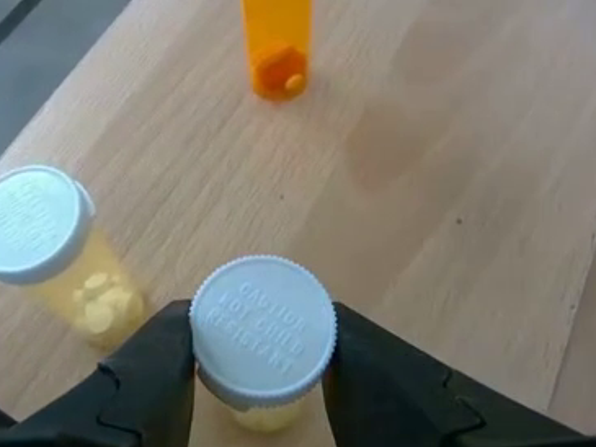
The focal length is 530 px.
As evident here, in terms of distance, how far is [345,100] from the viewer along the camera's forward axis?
0.194 meters

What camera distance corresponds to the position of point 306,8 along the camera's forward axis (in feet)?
0.554

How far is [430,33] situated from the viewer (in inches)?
8.17

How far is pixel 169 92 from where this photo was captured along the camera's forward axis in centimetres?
19.8

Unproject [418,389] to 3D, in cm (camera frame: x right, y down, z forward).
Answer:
(1.6, 2.2, 7.2)

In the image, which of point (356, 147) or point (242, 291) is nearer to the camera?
point (242, 291)

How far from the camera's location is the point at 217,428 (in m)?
0.142

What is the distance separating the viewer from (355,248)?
16.7 cm

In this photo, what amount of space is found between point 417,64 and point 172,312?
0.144 metres

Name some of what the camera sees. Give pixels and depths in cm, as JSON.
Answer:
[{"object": "upright yellow bottle", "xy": [260, 330], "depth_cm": 9.3}]

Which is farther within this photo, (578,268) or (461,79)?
(461,79)

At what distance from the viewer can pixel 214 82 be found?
0.199 meters

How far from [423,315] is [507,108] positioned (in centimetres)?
8.0

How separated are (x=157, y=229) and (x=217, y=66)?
72 millimetres

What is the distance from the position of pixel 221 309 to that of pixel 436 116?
12.4 centimetres

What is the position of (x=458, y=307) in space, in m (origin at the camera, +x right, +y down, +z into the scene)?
(0.045, 0.024, 0.158)

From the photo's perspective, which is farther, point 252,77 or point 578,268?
point 252,77

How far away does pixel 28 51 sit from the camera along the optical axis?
1.560 meters
